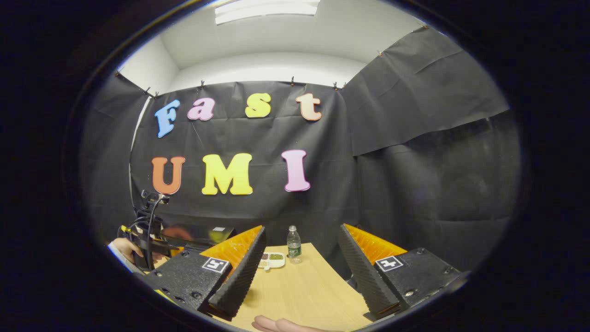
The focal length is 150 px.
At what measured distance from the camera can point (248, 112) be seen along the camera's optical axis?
990 mm

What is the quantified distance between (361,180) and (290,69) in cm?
136.9

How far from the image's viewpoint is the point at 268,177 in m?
0.942

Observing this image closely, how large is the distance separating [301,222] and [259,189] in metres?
0.367

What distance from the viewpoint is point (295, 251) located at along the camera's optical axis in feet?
1.842

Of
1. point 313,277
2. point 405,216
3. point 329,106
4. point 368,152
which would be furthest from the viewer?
point 329,106

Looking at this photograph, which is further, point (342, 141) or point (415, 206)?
point (342, 141)

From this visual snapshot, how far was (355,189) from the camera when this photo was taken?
99.8cm

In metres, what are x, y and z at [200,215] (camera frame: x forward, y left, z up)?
(0.787, 0.640, -0.347)

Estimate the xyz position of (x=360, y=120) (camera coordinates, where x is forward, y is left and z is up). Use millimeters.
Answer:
(952, -451, 400)

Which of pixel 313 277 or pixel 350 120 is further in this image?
pixel 350 120

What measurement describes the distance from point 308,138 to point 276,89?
0.564 meters

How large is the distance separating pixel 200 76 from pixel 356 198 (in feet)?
5.899

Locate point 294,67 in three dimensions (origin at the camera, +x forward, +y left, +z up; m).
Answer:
(1.223, 0.028, 1.209)

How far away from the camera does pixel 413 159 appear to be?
1.825 feet

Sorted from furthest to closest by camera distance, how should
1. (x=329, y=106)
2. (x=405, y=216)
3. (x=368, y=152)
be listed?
(x=329, y=106), (x=368, y=152), (x=405, y=216)

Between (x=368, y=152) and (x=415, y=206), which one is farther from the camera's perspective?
(x=368, y=152)

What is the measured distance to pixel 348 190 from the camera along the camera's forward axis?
99.1cm

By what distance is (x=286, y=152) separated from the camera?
982 mm

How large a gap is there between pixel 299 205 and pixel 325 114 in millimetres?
789

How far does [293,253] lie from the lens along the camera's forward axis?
0.560 meters

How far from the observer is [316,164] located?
100.6 centimetres

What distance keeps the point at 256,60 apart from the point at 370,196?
1.805 metres
